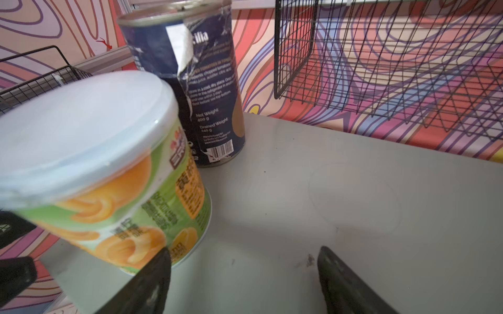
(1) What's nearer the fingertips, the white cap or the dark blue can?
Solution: The white cap.
